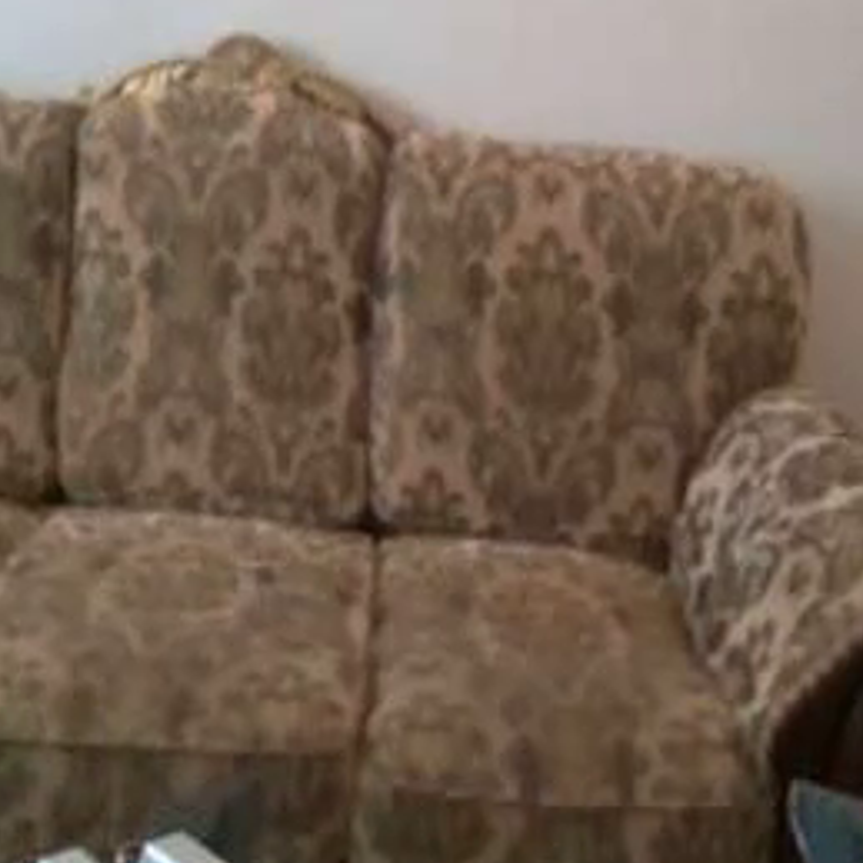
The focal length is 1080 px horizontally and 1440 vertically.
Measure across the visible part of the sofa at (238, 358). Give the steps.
True span ~ 114.2 cm
Edge pixels: (202, 814), (263, 44)
Span in pixels = sqrt((263 - 202)**2 + (814 - 44)**2) = 772 px
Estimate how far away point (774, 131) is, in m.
2.155
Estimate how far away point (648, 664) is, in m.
1.547
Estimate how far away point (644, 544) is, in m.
1.909
